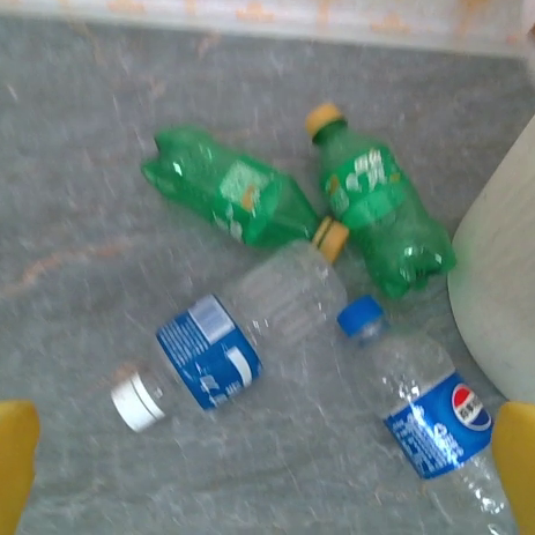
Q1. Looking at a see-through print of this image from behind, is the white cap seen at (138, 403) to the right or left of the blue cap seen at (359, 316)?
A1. right

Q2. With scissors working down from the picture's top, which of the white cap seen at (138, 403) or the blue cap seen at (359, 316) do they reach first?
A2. the blue cap

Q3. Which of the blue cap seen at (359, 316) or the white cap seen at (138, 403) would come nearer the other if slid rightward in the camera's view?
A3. the white cap

